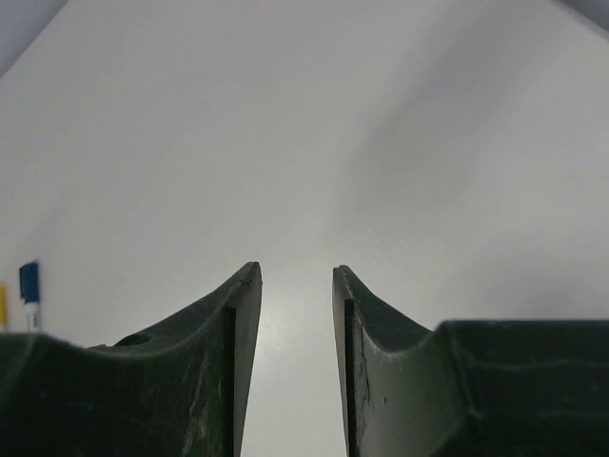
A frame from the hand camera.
**Distance, please: fingertips to the blue cap @ 29,271. Answer in centimetres. Reply in plain English.**
Measured from the fingertips, the blue cap @ 29,271 is 35.3 cm away.

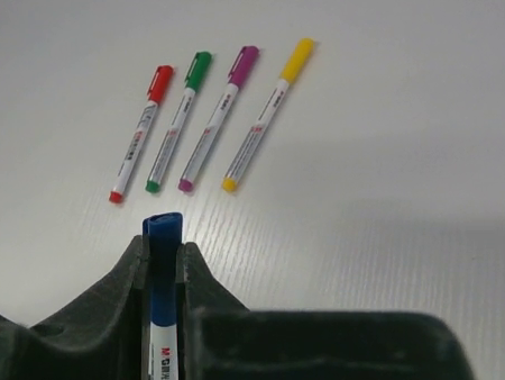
**Distance, please: fingertips to the yellow cap @ 304,47. Answer in centimetres. Reply in plain English.**
Measured from the fingertips, the yellow cap @ 304,47 is 26.4 cm away.

